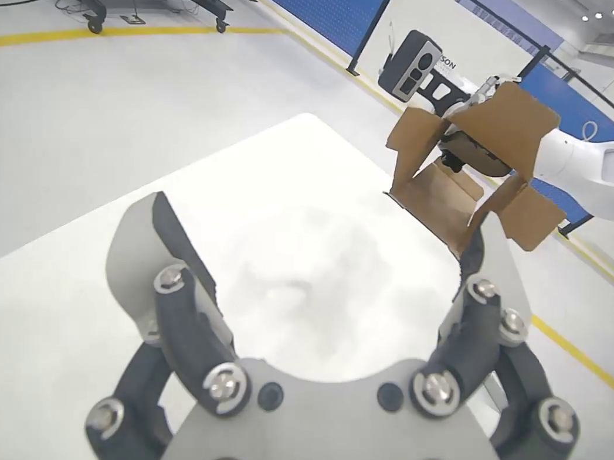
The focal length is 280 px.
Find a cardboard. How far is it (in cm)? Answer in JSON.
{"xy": [508, 124], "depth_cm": 17.0}
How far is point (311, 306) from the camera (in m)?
0.40
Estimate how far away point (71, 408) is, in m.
0.21
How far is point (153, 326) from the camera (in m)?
0.07
